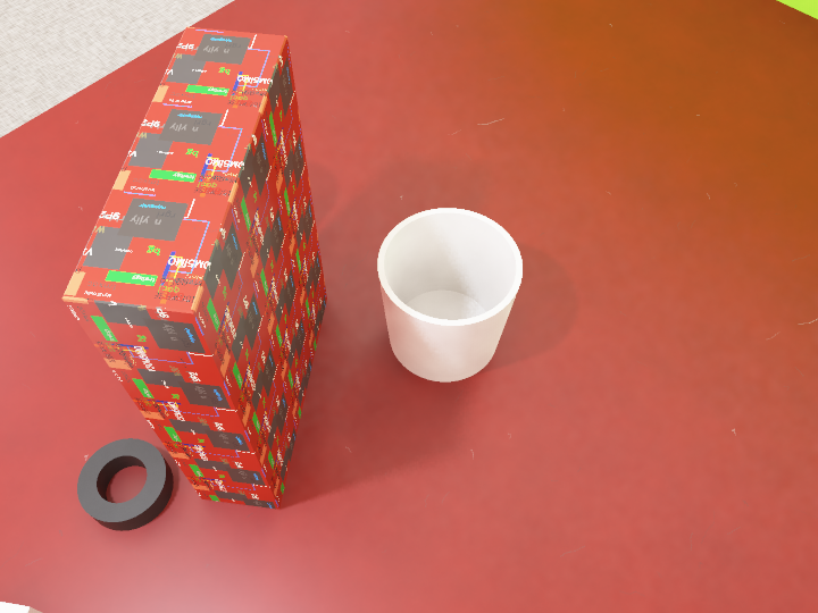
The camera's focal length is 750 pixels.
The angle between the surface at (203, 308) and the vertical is 0°.
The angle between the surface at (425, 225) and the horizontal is 86°.
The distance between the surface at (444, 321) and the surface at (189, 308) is 20.9 centimeters.
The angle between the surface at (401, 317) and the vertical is 4°.
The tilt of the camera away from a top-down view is 33°.
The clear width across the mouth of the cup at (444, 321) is 8.7 centimeters.
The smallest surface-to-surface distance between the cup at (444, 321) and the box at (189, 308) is 4.6 centimeters.
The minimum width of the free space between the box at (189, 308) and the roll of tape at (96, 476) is 2.1 centimeters.
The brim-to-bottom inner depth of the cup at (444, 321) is 8.7 centimeters.
